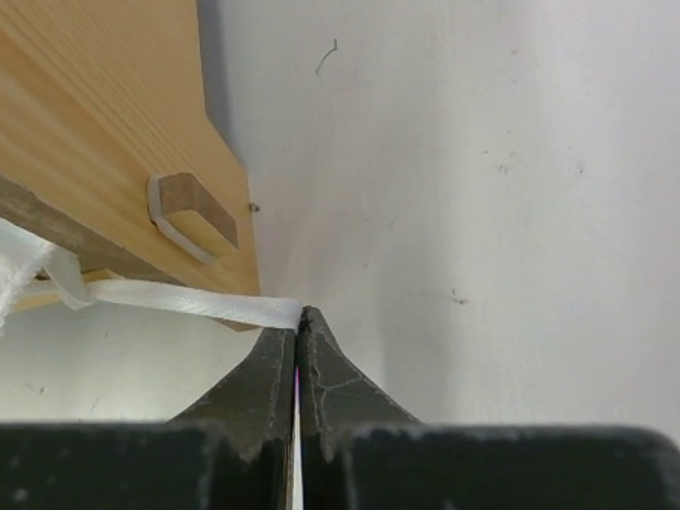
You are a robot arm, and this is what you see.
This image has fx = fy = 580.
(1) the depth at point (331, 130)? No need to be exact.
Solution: 22 centimetres
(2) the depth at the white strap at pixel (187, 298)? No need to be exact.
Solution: 12 centimetres
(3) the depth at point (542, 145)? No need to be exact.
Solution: 21 centimetres
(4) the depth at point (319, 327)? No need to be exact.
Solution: 13 centimetres
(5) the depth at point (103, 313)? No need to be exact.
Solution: 22 centimetres
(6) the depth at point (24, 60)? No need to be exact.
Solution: 9 centimetres
